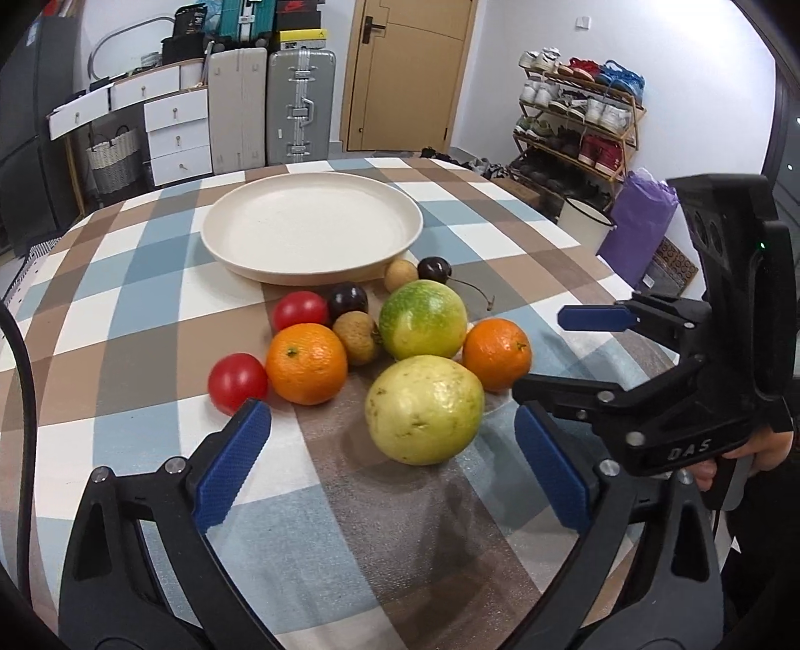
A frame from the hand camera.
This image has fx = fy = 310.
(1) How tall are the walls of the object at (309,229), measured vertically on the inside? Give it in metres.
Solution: around 0.026 meters
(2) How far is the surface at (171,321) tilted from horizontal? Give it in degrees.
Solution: around 0°
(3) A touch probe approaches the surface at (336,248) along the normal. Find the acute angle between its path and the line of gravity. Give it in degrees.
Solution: around 0°
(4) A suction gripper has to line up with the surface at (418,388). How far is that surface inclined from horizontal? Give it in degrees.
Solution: around 16°
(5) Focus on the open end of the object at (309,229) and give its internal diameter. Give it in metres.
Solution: around 0.190 meters
